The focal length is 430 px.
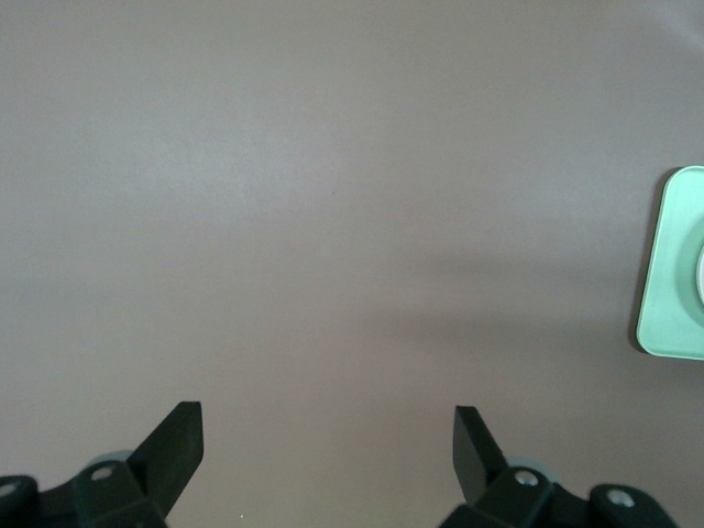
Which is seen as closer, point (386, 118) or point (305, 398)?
point (386, 118)

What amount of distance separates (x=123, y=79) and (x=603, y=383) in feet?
2.61

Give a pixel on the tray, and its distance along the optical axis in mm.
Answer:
(673, 264), 586 mm

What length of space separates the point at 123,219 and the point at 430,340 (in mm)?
465

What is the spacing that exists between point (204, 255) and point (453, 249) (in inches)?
13.76

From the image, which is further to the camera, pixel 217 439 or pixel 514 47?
pixel 217 439

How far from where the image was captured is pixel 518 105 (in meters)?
0.57

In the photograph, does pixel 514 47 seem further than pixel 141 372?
No

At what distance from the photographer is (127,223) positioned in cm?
59.4

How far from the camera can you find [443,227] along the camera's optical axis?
590mm

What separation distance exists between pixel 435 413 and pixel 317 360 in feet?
0.62

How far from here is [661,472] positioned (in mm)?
630

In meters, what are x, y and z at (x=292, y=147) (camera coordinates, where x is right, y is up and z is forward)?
(-0.086, 0.164, 0.579)

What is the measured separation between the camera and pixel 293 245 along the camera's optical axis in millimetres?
595

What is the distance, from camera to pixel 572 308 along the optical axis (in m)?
0.60

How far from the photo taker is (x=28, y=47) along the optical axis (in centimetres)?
56.5

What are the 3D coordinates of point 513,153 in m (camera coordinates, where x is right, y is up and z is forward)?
(0.214, 0.157, 0.577)

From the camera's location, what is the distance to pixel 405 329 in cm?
60.8
